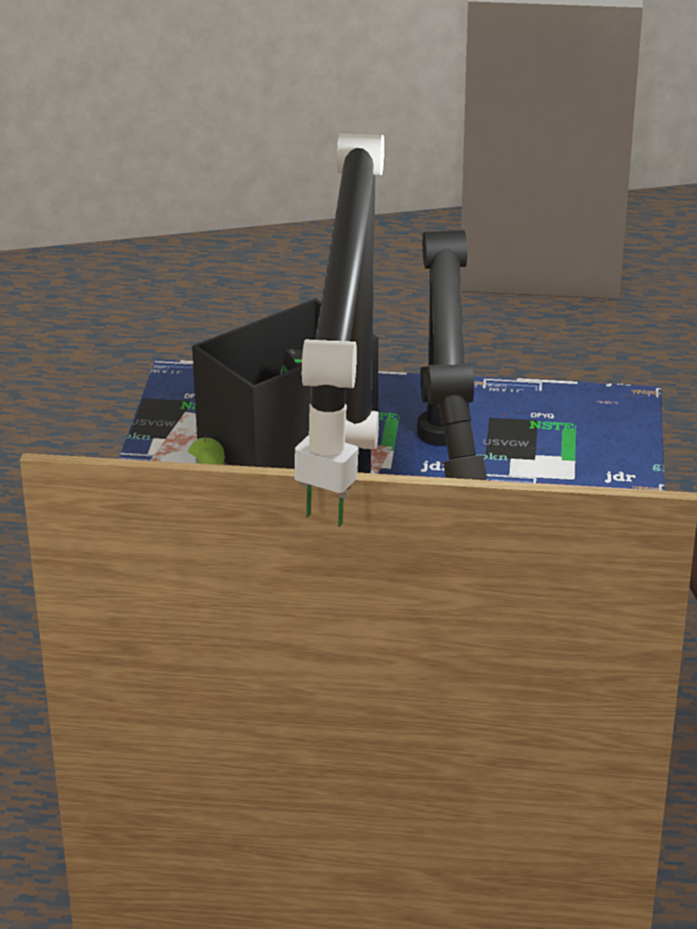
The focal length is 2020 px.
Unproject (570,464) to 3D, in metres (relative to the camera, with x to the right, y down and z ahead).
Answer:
(0.432, -0.001, 3.935)

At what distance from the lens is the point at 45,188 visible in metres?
6.420

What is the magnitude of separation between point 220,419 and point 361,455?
310 mm

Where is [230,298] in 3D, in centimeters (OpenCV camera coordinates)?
(-36.6, -51.1, 623.6)

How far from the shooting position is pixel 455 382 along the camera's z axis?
357.4cm

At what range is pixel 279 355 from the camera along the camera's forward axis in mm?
4034

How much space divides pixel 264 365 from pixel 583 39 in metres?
2.189

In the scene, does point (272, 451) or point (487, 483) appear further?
point (272, 451)

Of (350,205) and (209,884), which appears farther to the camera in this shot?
(209,884)

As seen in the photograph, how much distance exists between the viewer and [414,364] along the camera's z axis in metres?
5.905

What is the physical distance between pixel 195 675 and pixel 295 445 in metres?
0.609

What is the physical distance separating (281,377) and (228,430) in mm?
175

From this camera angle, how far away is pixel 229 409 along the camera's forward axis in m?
3.856

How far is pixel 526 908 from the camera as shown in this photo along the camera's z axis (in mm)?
3683

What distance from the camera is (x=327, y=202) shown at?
6651mm

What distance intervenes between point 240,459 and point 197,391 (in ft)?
0.539

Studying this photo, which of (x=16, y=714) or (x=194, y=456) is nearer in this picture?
(x=194, y=456)

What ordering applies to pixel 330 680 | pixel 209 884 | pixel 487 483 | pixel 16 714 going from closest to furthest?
pixel 487 483
pixel 330 680
pixel 209 884
pixel 16 714

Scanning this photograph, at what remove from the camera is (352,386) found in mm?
3056

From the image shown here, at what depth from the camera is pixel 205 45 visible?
6268 mm

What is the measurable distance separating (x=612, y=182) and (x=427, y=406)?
2237 millimetres

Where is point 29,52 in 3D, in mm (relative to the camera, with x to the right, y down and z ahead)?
(-973, -1259, 6164)

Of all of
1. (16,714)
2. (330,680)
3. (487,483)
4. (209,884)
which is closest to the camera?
(487,483)
